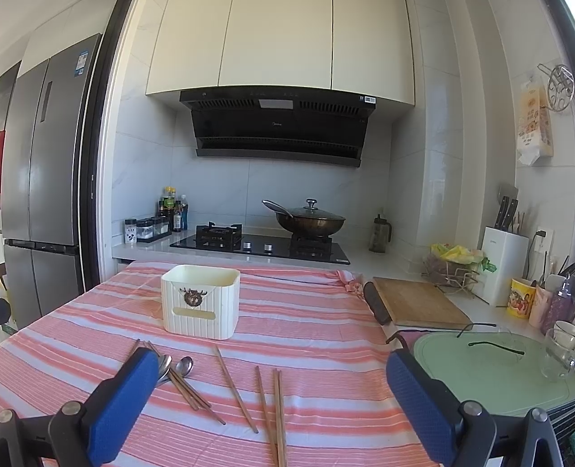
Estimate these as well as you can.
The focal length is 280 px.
- Can you tell how far the spoons @ <177, 368> is from the camera? In cm, please. Just the number.
= 41.3
- Camera-to-green board @ <497, 372> range? In cm, please. Just the number.
= 34.1
- Estimate depth: the wooden cutting board @ <420, 309>. In cm, please. Just the number.
= 60.9
- Give me the depth of the point at <296, 455>. In cm, please. Just the number.
= 27.0
